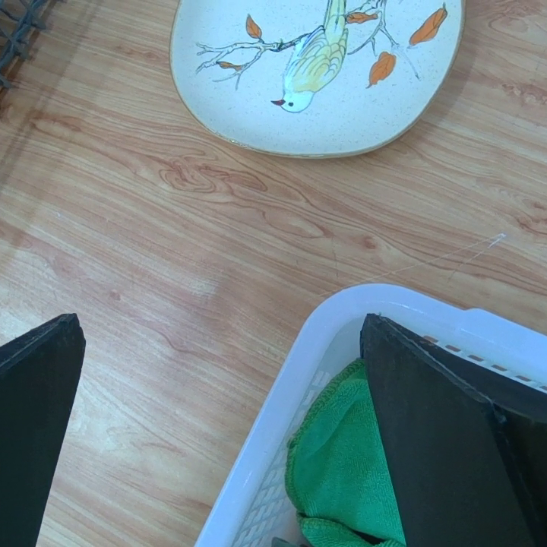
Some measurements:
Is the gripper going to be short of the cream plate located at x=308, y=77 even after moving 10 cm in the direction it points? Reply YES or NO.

YES

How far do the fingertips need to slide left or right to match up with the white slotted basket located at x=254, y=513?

1.5 cm to the right

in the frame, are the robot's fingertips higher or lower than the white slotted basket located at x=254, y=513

higher

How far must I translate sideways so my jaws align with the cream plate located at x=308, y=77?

6.1 cm to the right

